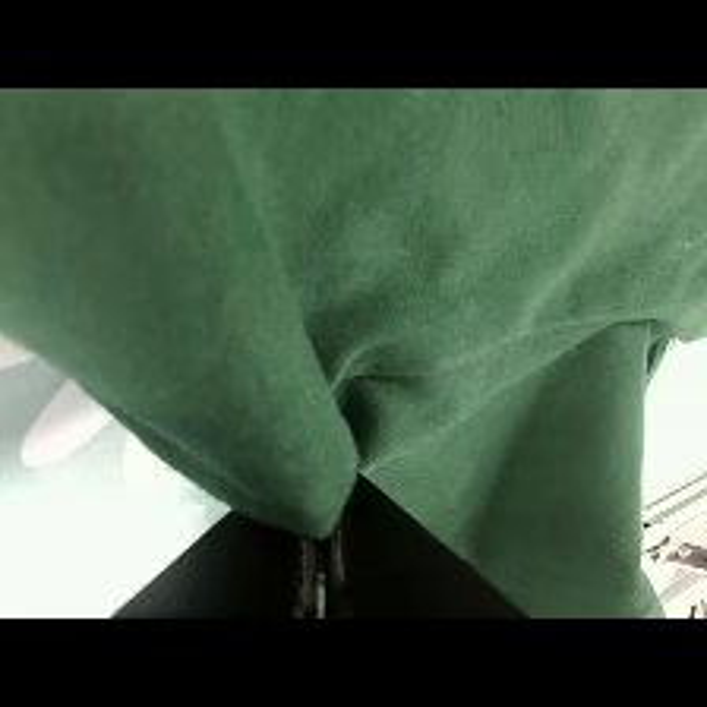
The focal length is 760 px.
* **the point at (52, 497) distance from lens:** 0.147m
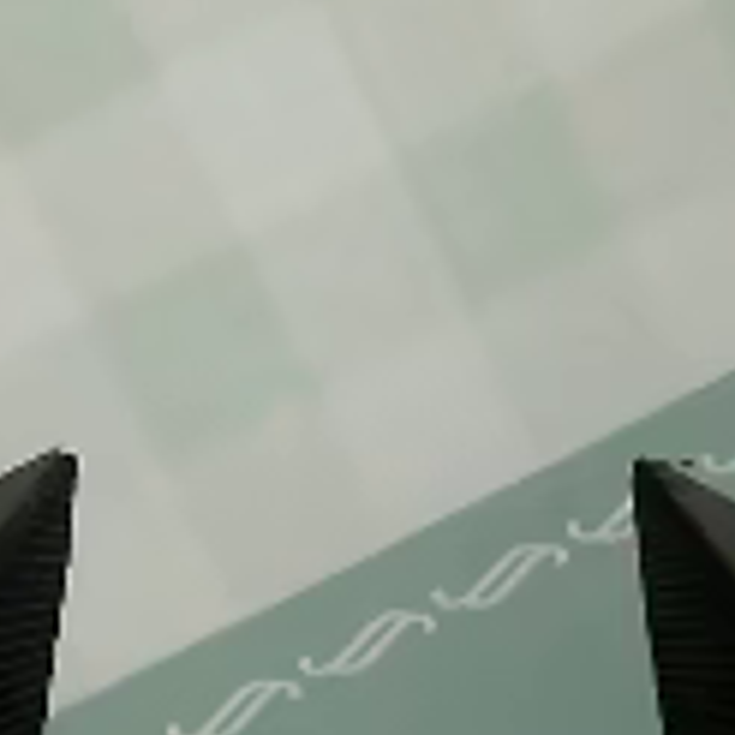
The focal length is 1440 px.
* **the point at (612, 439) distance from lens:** 0.333m
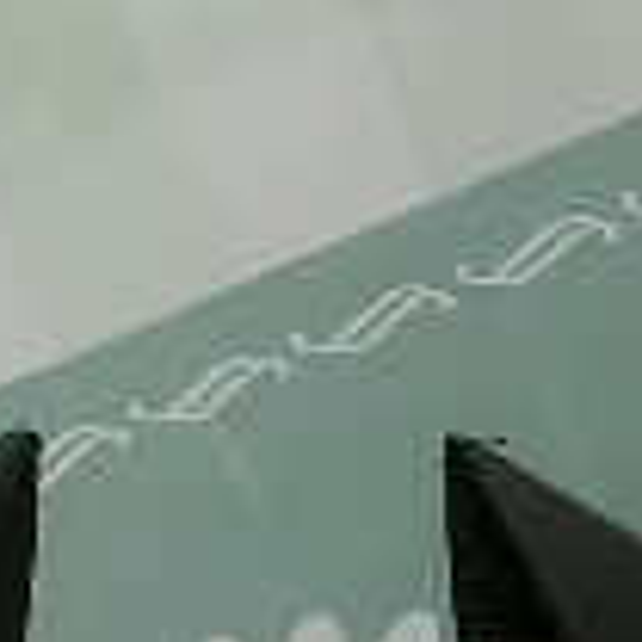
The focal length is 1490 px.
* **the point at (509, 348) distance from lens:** 0.297m
